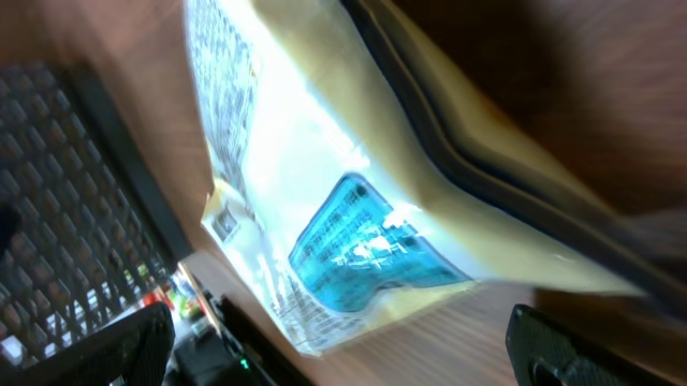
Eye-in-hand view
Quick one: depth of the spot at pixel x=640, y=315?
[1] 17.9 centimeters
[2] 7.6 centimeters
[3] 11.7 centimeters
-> 2
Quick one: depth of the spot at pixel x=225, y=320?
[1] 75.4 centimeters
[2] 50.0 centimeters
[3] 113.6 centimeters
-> 2
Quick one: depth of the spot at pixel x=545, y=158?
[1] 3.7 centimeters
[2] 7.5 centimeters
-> 2
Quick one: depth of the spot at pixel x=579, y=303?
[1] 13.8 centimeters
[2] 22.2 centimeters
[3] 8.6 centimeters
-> 3
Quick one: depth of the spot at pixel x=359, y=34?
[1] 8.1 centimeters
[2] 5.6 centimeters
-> 1
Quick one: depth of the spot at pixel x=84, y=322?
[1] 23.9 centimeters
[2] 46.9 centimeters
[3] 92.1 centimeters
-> 2
